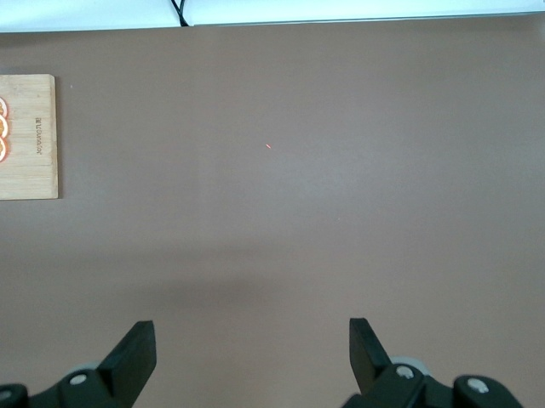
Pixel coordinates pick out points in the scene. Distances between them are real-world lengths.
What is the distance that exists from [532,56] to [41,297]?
1.068 meters

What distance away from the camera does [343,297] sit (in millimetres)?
637

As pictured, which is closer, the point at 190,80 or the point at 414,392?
the point at 414,392

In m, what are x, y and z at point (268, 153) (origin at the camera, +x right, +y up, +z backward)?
(-0.011, 0.101, -0.638)

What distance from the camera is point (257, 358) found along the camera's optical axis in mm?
638

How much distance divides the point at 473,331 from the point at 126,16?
90.0cm

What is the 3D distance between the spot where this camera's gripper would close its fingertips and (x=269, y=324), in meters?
0.504

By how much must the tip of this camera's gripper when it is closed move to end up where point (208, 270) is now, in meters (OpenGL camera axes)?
(-0.118, -0.067, -0.474)

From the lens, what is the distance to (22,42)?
639mm

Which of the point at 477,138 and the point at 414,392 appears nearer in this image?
the point at 414,392

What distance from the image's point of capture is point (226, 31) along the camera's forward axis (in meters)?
0.639

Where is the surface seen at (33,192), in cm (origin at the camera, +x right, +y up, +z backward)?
(-46.4, 2.5, -62.8)

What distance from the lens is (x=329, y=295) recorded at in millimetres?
637

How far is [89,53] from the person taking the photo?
640 mm

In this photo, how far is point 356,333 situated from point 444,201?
58.2 centimetres

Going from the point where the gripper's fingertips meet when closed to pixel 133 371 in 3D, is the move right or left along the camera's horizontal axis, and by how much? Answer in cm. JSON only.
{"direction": "left", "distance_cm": 4.3}

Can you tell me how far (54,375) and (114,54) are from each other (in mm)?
640

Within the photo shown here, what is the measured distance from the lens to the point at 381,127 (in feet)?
2.091

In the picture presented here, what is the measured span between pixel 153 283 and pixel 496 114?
744mm

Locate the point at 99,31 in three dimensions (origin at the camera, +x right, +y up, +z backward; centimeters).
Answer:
(-34.4, 34.3, -64.0)

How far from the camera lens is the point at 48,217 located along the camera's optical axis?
2.097 ft

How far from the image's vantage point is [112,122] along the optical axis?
639mm

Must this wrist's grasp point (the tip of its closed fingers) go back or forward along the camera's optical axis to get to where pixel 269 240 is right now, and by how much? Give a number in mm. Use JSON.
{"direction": "forward", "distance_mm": 474}

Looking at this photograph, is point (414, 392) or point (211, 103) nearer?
point (414, 392)

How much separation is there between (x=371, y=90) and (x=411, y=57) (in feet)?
0.336
